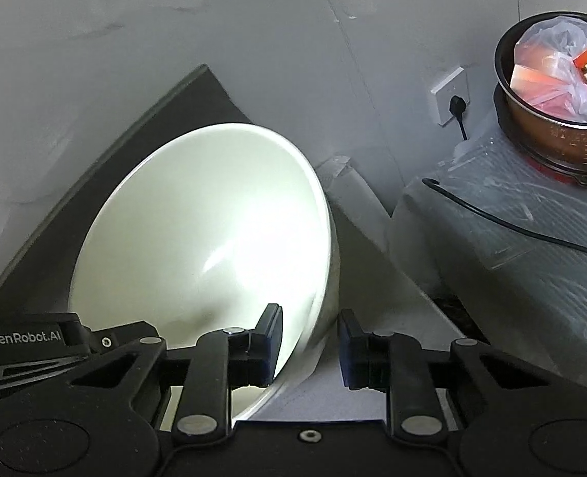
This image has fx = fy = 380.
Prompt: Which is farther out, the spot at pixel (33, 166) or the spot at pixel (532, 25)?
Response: spot at pixel (532, 25)

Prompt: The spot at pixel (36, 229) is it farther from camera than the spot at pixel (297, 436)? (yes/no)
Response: Yes

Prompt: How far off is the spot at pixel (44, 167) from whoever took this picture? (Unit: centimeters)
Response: 33.7

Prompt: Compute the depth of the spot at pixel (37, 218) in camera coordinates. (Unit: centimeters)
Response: 36.6

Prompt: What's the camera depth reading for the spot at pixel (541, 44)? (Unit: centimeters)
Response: 37.0

